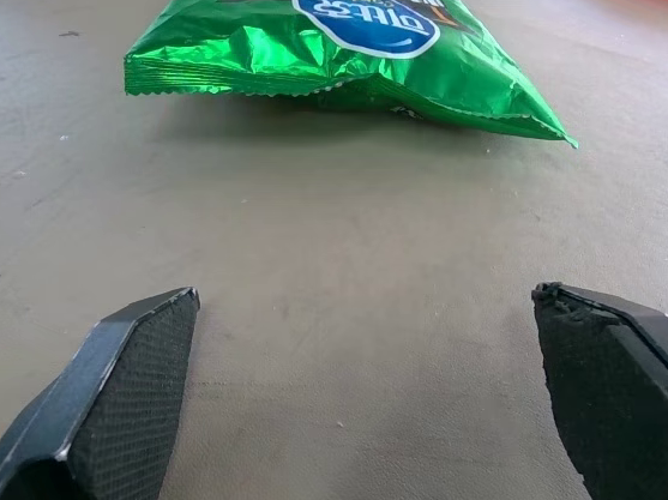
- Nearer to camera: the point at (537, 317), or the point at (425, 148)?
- The point at (537, 317).
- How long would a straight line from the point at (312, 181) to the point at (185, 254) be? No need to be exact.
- 5cm.
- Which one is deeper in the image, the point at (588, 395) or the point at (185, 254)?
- The point at (185, 254).
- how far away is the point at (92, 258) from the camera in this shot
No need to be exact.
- 12cm.
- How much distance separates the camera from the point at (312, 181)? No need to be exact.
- 15cm.
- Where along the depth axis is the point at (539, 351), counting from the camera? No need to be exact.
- 11cm.
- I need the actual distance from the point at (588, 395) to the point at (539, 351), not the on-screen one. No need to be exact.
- 3cm.
